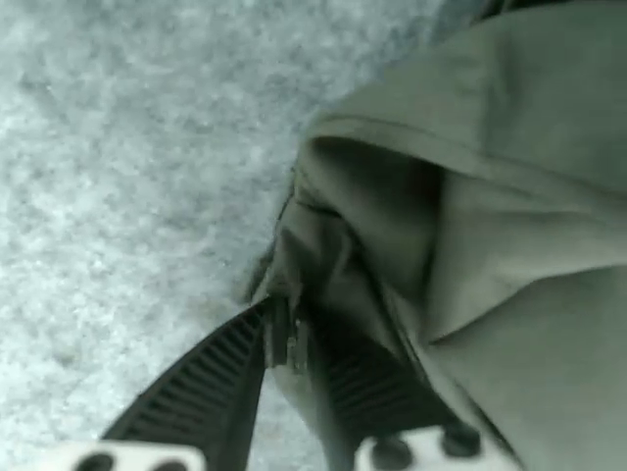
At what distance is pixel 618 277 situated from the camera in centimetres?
8.7

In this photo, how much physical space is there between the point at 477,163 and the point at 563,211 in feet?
0.06

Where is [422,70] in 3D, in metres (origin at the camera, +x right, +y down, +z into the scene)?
(0.025, -0.038, 0.100)

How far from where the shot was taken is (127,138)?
113 mm

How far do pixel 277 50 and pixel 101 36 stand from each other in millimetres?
42

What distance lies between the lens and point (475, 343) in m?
0.10

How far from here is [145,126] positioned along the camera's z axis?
112 millimetres

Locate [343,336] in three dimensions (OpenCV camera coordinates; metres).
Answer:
(0.008, 0.025, 0.112)

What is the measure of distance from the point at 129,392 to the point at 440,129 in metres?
0.12

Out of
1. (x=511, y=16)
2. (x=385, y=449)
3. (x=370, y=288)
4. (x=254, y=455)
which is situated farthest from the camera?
(x=254, y=455)

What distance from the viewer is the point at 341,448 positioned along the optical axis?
0.269ft

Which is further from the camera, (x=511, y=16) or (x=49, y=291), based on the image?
(x=49, y=291)

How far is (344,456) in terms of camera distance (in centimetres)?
8.0

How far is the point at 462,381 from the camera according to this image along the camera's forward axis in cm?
9.9

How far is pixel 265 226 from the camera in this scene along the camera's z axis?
12.2cm

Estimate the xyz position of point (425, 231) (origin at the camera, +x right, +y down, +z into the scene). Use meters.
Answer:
(0.028, -0.001, 0.109)

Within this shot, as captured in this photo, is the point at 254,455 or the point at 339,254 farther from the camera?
the point at 254,455

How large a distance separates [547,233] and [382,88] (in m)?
0.05

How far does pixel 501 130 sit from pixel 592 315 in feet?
0.14

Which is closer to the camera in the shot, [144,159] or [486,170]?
[486,170]

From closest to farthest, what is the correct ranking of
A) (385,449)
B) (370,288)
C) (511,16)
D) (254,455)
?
(385,449), (511,16), (370,288), (254,455)

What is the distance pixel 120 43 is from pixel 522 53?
9.1 centimetres

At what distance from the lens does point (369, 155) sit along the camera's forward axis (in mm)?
108
